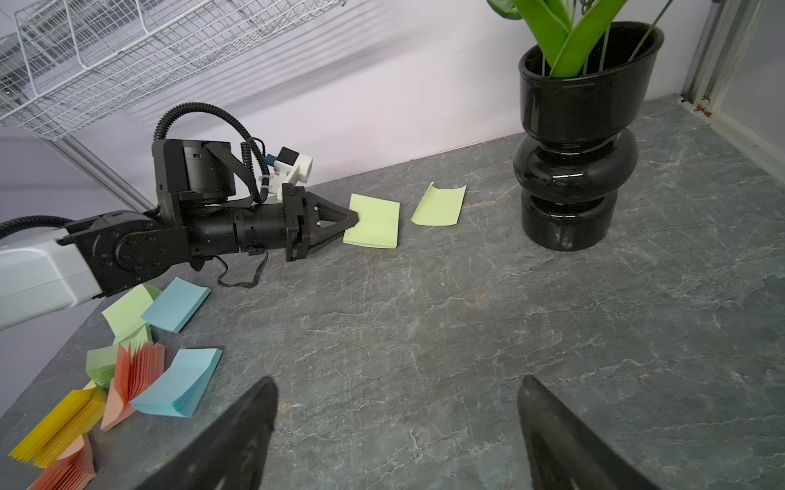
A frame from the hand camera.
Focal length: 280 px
The thin green page located at (x=437, y=211) is at a depth of 418 millimetres.
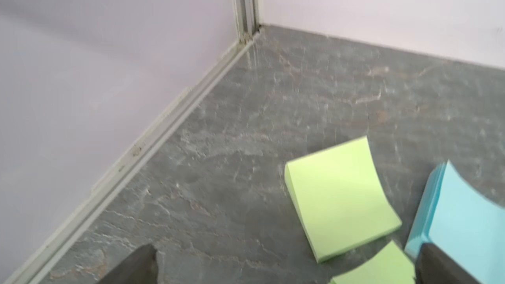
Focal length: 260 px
The green page located at (x=346, y=213) is at a depth of 222 millimetres.
